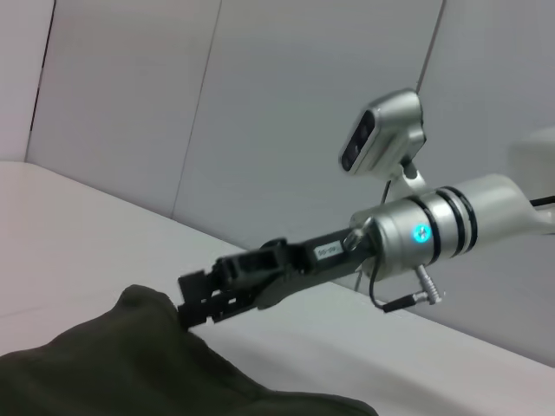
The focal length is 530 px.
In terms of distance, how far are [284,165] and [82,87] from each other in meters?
0.453

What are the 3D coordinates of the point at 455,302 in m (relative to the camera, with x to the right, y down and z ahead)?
(0.270, 0.135, 0.781)

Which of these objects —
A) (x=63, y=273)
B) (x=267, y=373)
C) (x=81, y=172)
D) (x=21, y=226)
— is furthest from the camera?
(x=81, y=172)

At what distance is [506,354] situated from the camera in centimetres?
72.9

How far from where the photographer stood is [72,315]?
0.504 m

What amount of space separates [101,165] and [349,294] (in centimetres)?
55.5

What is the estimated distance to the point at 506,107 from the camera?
0.741 metres

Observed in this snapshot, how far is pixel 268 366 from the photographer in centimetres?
50.6

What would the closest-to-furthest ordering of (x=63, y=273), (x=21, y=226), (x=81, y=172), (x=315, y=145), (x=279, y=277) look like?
(x=279, y=277) → (x=63, y=273) → (x=21, y=226) → (x=315, y=145) → (x=81, y=172)

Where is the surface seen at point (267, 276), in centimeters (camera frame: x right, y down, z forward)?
(-0.3, 5.0, 40.5)

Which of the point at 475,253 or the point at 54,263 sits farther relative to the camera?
the point at 475,253

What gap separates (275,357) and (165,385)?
16.3 centimetres

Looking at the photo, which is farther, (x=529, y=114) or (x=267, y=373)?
(x=529, y=114)

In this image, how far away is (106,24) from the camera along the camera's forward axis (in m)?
1.007

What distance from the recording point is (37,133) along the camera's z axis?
1.096 meters

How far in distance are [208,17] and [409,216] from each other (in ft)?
2.111

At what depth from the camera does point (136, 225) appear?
87.7 cm

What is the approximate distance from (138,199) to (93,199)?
8.4 centimetres

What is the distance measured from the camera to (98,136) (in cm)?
104.1

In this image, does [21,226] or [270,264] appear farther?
[21,226]

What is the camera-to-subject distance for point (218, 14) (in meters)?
0.914

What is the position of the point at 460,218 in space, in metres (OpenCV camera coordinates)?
(0.150, 0.006, 0.423)

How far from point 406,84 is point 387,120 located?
399 mm
